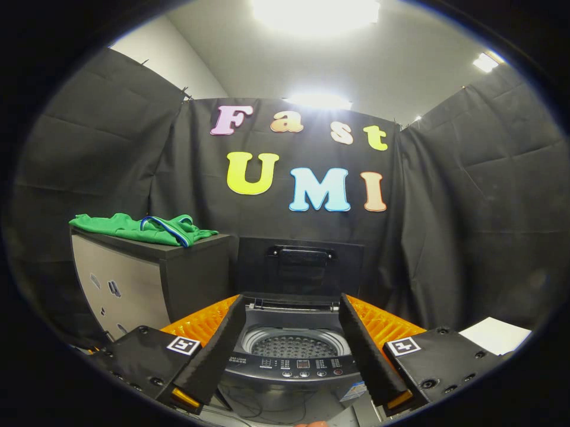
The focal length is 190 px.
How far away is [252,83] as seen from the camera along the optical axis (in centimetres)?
220.2

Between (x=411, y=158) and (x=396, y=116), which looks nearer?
(x=411, y=158)

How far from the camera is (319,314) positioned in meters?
0.443

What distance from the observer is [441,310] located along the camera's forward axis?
0.579m

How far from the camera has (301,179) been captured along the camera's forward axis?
112.9cm

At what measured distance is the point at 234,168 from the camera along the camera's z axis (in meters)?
1.147

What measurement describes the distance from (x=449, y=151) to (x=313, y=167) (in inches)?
33.80

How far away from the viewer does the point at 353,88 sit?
81.84 inches

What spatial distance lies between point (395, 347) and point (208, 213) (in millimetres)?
1130

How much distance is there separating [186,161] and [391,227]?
4.523 ft

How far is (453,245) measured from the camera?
2.196ft

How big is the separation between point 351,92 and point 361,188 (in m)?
2.188

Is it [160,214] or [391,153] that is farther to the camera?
[391,153]

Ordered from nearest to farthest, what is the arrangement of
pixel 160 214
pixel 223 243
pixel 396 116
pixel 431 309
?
pixel 223 243 < pixel 431 309 < pixel 160 214 < pixel 396 116

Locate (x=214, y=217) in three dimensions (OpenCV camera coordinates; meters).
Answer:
(-0.405, 0.022, 1.069)

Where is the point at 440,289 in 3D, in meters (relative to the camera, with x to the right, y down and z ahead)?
(0.746, 0.414, 0.643)

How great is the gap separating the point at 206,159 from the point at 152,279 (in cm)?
104.6

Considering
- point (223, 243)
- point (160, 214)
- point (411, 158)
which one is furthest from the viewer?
point (411, 158)

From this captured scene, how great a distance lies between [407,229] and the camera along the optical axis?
0.938 meters

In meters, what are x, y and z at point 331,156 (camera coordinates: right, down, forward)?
(0.288, -0.422, 1.167)

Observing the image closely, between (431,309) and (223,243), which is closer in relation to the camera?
(223,243)

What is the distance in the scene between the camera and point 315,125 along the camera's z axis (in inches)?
47.95

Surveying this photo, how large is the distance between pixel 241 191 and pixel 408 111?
9.878ft
